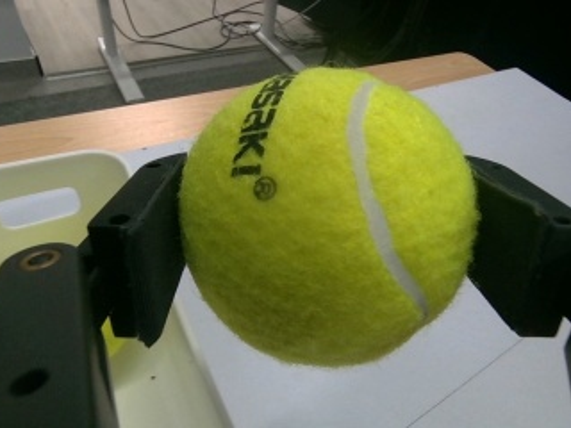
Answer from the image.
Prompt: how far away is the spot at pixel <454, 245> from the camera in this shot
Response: about 7.9 cm

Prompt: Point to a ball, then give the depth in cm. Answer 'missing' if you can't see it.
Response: <329, 214>, 7.1 cm

